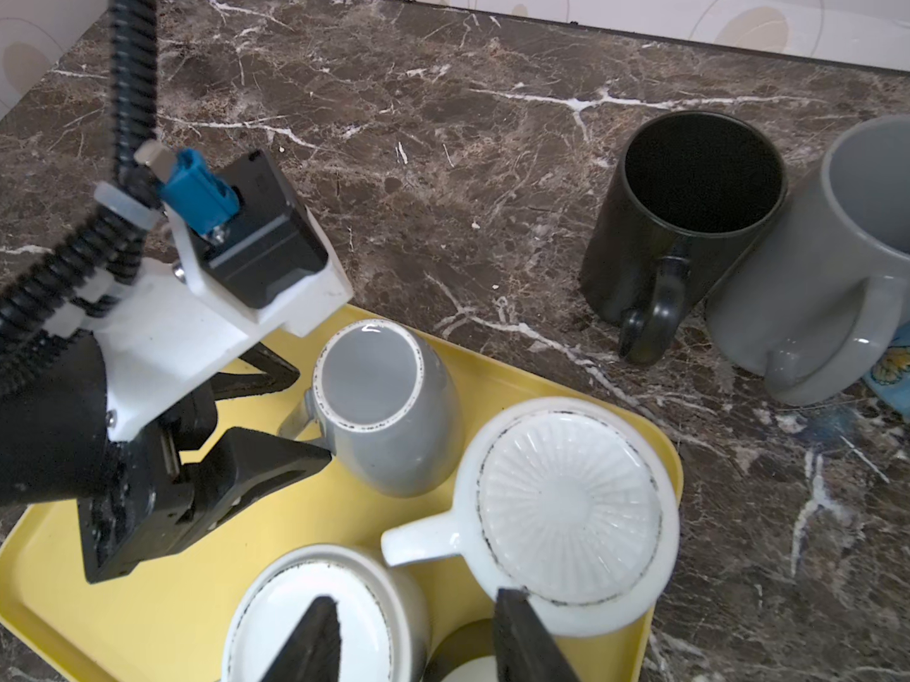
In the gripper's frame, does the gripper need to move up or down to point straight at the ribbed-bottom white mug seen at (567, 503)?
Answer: Down.
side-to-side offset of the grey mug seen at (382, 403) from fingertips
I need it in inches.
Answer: 0.5 inches to the left.
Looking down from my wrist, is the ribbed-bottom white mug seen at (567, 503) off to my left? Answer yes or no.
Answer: no
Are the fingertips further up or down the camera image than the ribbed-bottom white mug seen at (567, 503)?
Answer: Down.
